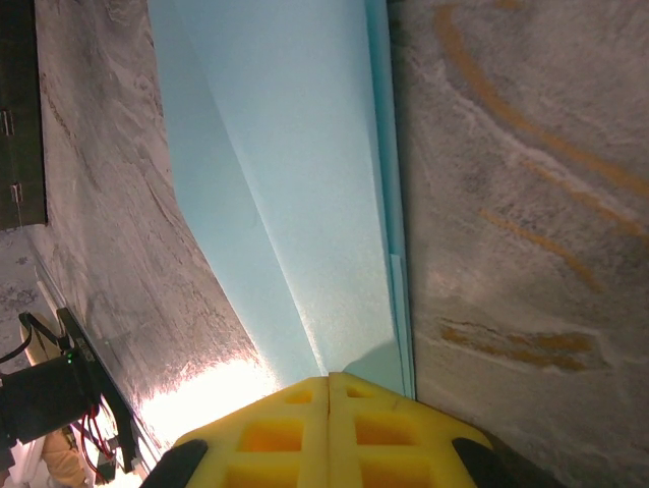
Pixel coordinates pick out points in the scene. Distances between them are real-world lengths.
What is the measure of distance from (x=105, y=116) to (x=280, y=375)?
0.15 meters

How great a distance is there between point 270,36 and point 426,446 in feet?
0.26

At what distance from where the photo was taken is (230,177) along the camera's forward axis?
107 millimetres

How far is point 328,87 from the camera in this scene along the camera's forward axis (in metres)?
0.07

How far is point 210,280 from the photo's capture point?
0.14m

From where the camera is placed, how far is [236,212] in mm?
109

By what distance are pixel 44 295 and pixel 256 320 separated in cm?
58.6

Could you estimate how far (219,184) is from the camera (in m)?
0.11

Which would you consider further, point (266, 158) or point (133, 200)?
point (133, 200)

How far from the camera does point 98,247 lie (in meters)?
0.25

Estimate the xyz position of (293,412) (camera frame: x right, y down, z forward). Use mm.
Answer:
(-6, 31, 72)

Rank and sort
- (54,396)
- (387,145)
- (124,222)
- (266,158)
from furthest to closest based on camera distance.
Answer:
(54,396) → (124,222) → (266,158) → (387,145)

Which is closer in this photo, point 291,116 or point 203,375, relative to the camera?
point 291,116

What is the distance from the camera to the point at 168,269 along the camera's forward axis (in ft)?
0.54

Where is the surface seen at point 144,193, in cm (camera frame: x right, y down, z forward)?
(-7.5, -2.1, 16.5)

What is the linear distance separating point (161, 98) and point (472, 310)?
4.53 inches

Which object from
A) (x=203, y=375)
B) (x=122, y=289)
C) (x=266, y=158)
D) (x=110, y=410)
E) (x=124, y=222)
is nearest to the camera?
(x=266, y=158)

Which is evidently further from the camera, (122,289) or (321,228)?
(122,289)

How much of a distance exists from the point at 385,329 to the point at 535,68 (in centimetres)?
4.9

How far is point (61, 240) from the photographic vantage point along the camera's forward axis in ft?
1.17

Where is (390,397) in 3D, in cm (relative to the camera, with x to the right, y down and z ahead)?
(1.3, 3.0, 7.8)

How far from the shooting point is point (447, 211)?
0.207 feet

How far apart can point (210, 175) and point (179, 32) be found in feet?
0.13
